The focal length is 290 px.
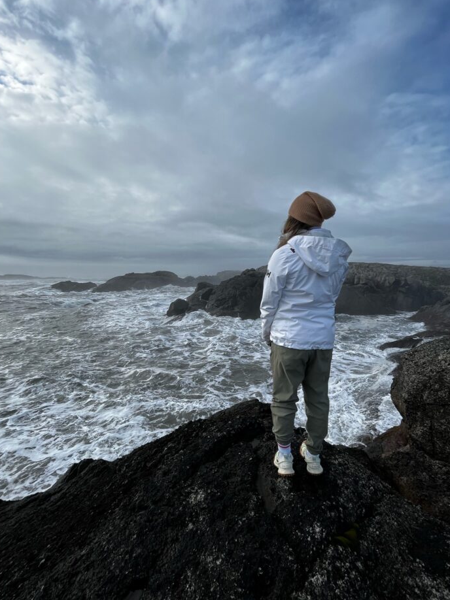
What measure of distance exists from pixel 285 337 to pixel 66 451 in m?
7.71

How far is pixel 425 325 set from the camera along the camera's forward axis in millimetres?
26049

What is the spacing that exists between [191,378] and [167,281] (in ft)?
182

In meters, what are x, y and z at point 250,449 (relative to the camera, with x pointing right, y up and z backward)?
(0.31, -1.80, -3.44)

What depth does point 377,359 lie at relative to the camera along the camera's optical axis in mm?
15664

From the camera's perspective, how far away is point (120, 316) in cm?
2844

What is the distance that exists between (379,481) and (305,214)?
2890 mm

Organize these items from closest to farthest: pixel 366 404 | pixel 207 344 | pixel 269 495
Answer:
pixel 269 495 < pixel 366 404 < pixel 207 344

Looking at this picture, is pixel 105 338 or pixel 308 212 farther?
pixel 105 338

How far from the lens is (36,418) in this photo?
9.16 metres

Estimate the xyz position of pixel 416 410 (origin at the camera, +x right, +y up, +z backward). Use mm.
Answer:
(2952, -1707, -4456)

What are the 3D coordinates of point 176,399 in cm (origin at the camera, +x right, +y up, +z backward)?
(-178, -368, -1056)

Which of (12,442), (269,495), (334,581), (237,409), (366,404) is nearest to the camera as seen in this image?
(334,581)

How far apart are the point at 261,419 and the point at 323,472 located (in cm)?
116

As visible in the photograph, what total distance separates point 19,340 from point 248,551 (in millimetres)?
21187

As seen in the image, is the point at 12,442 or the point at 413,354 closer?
the point at 413,354

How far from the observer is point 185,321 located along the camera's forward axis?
1019 inches

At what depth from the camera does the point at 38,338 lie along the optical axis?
19.3 metres

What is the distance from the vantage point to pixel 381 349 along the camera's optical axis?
17.7 metres

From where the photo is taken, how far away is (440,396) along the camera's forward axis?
4255 millimetres

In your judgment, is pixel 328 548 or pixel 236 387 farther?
pixel 236 387

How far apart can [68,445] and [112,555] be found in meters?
6.69

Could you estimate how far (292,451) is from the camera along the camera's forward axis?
10.6 ft
